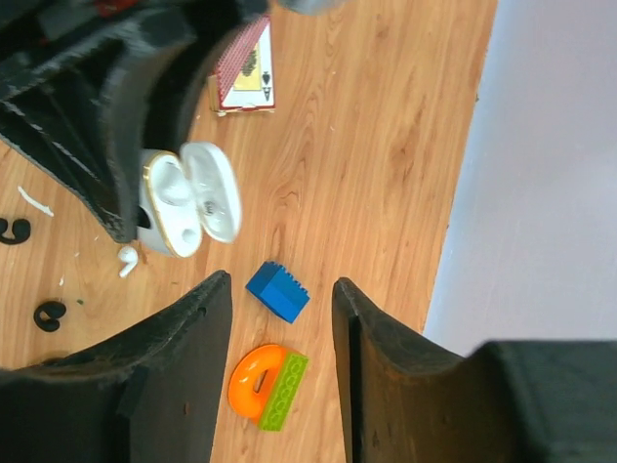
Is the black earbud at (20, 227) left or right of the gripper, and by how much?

21.1 centimetres to the left

